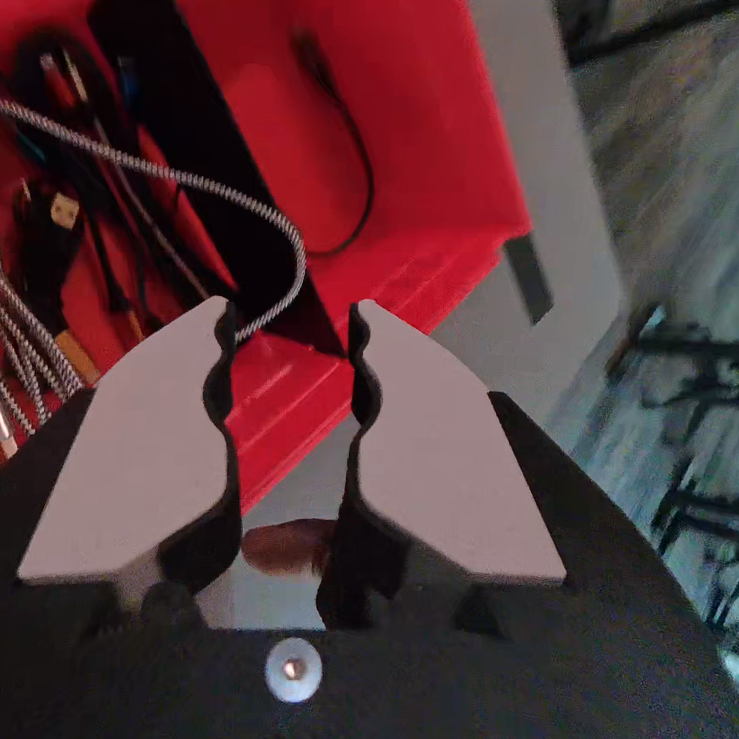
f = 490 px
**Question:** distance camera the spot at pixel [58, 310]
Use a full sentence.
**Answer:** The spot at pixel [58, 310] has a depth from the camera of 20.3 cm.

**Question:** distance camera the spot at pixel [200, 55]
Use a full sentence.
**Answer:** The spot at pixel [200, 55] has a depth from the camera of 16.6 cm.

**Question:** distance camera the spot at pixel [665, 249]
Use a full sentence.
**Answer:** The spot at pixel [665, 249] has a depth from the camera of 262.7 cm.

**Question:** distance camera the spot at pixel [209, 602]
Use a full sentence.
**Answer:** The spot at pixel [209, 602] has a depth from the camera of 28.9 cm.

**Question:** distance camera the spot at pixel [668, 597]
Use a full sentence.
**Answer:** The spot at pixel [668, 597] has a depth from the camera of 7.0 cm.

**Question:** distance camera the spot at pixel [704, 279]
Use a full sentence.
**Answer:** The spot at pixel [704, 279] has a depth from the camera of 302.9 cm.

